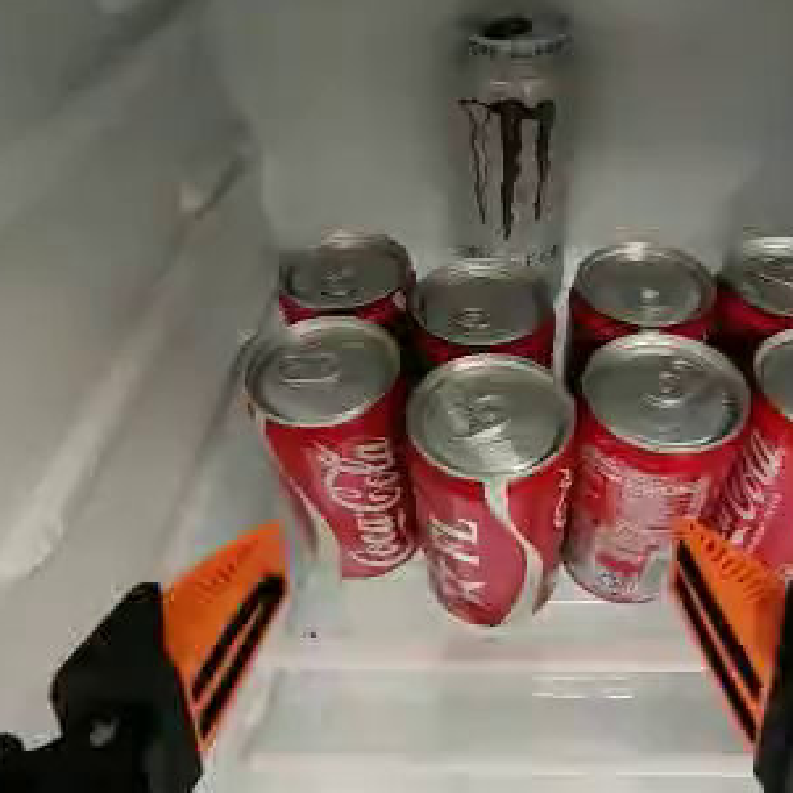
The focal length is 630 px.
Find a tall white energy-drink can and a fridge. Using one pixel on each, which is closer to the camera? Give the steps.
Tall white energy-drink can: pixel (509, 206), depth ≈ 34.9 cm
Fridge: pixel (11, 77), depth ≈ 19.7 cm
Compare the depths: 19.7 < 34.9
Closer: fridge
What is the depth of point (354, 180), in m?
0.391
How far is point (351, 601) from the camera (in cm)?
25.2
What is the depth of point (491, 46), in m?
0.298
